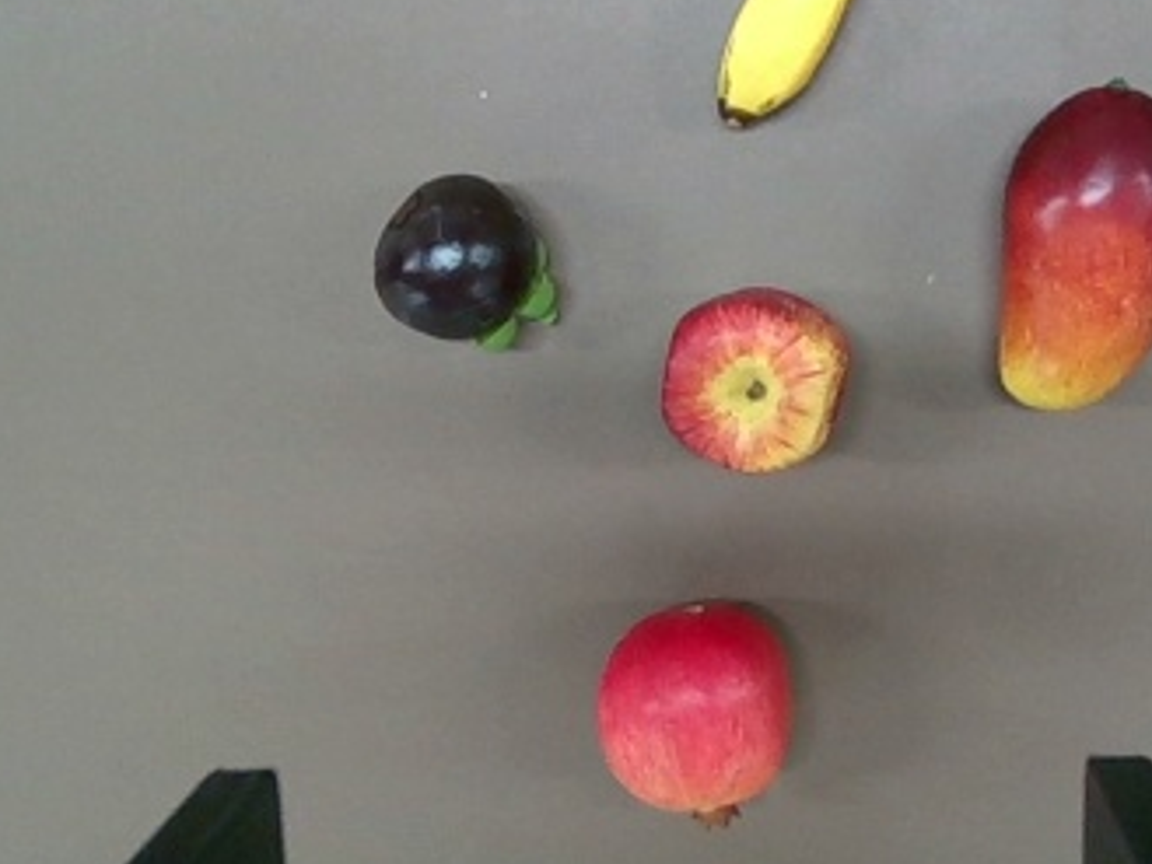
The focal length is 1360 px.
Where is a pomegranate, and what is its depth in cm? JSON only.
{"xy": [691, 701], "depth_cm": 50.1}
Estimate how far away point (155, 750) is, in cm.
58.9
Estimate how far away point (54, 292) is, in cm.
55.7
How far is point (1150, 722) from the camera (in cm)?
55.6
